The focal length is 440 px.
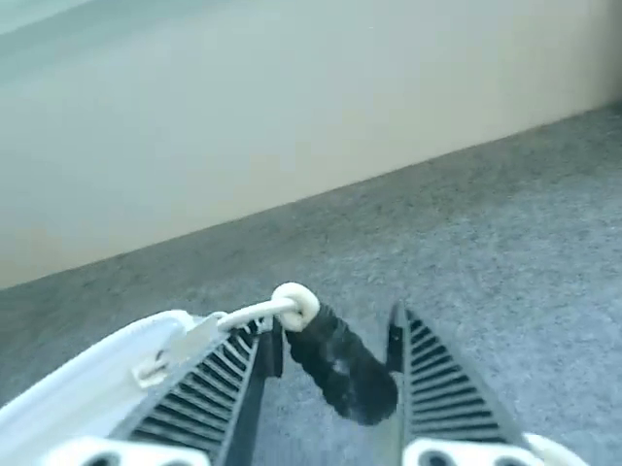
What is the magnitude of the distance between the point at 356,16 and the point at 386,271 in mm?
221

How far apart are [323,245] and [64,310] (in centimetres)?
27.7

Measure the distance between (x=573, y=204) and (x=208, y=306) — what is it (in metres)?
0.31

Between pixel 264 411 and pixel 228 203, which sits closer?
pixel 264 411

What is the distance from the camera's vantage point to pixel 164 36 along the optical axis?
37.2cm

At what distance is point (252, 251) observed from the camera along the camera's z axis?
42.5cm

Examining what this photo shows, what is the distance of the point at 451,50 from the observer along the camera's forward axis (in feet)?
1.33

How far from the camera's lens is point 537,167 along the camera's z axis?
391 millimetres

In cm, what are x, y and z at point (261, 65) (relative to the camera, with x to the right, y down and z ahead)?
(-5.5, -15.2, 39.7)

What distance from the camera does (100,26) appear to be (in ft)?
1.19

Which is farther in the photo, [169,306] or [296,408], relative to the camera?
[169,306]

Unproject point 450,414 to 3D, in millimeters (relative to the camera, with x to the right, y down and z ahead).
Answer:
(25, 35, 85)

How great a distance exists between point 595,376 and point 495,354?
0.05m

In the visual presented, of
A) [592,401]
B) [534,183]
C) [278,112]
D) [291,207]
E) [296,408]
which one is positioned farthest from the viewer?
[291,207]

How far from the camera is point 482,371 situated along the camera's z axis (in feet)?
0.84

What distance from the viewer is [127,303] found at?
42.3cm

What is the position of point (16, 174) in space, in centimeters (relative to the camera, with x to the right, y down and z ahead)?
(-30.3, -5.9, 43.4)

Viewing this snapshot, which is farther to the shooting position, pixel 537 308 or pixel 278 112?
pixel 278 112

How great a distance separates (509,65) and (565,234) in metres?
0.19

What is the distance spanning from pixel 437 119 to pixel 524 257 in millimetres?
187

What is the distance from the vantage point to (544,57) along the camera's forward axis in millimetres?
414

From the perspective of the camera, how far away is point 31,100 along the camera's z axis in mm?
392

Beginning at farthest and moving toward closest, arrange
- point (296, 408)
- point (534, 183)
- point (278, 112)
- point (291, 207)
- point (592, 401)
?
1. point (291, 207)
2. point (278, 112)
3. point (534, 183)
4. point (296, 408)
5. point (592, 401)
